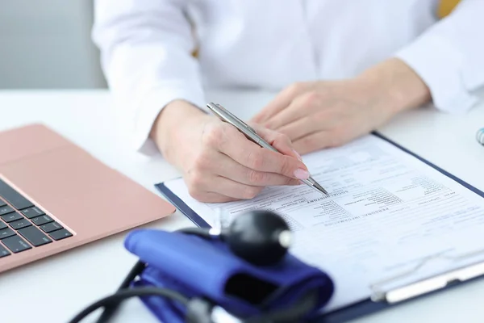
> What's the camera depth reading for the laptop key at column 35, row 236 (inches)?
Its depth is about 35.0 inches.
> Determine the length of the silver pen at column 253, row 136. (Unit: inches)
I'd guess 5.3 inches.
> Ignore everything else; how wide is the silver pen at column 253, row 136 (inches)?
0.3 inches or so.
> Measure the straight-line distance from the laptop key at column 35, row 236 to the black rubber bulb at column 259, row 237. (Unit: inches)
I'd say 9.4 inches.
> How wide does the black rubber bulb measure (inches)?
1.9 inches
